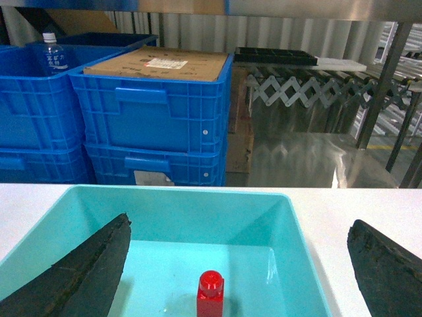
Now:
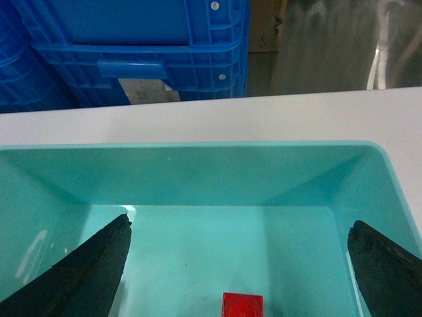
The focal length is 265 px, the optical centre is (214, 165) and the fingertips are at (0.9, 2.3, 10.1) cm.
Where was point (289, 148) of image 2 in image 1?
[240, 195]
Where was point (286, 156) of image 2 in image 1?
[239, 201]
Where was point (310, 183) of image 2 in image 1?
[255, 224]
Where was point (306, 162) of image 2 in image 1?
[250, 206]
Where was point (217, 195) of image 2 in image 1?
[199, 232]
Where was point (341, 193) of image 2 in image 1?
[274, 232]
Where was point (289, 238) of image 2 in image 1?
[244, 262]
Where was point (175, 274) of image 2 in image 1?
[166, 280]
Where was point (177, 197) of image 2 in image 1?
[172, 233]
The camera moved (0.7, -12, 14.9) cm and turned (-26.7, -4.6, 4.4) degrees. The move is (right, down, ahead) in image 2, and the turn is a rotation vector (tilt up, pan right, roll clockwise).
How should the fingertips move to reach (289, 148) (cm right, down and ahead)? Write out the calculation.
Same point in image 1: (240, 195)
Lens distortion: small
Without the rotation = (240, 195) rotated by (26.7, 4.6, -4.4) degrees = (262, 64)
Disparity in y = 64 - 148 = -84 px
Pixels from centre = 64 - 165 = -101 px
Depth = (focal length * move down - pixels from centre * move ahead) / disparity = (265 * (-12) - (-101) * 14.9) / (-84) = (-3180 - (-1504.9)) / (-84) = -1675.1 / (-84) = 19.9 cm
Right of the camera = (x - centre x) * depth / focal length = (289 - 214) * 19.9 / 265 = 5.6 cm
Down from the camera = (y - centre y) * depth / focal length = (148 - 165) * 19.9 / 265 = -1.3 cm
From the fingertips = (right, down, depth) - fingertips = (5.6, -1.3, 19.9) - (0.9, 2.3, 10.1) = (4.7, -3.6, 9.8) cm
Between the fingers? no
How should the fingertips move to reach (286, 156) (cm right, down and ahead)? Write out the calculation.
Same point in image 1: (239, 201)
Lens distortion: small
Without the rotation = (239, 201) rotated by (26.7, 4.6, -4.4) degrees = (261, 71)
Disparity in y = 71 - 156 = -85 px
Pixels from centre = 71 - 165 = -94 px
Depth = (focal length * move down - pixels from centre * move ahead) / disparity = (265 * (-12) - (-94) * 14.9) / (-85) = (-3180 - (-1400.6)) / (-85) = -1779.4 / (-85) = 20.9 cm
Right of the camera = (x - centre x) * depth / focal length = (286 - 214) * 20.9 / 265 = 5.7 cm
Down from the camera = (y - centre y) * depth / focal length = (156 - 165) * 20.9 / 265 = -0.7 cm
From the fingertips = (right, down, depth) - fingertips = (5.7, -0.7, 20.9) - (0.9, 2.3, 10.1) = (4.8, -3.0, 10.8) cm
Between the fingers? no
